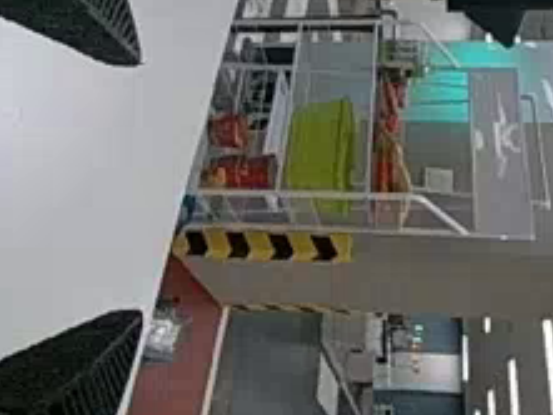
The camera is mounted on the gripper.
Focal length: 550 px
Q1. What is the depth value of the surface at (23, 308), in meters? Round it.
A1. Its depth is about 0.38 meters.

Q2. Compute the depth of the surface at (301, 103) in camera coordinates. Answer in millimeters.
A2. The depth is 2443 millimeters.

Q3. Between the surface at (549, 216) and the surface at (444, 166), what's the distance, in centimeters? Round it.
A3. About 50 centimeters apart.

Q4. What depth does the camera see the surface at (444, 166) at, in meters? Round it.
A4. Depth: 2.36 meters.

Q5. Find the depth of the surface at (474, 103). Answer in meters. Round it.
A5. Depth: 1.94 meters.

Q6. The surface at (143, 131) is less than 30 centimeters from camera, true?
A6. No

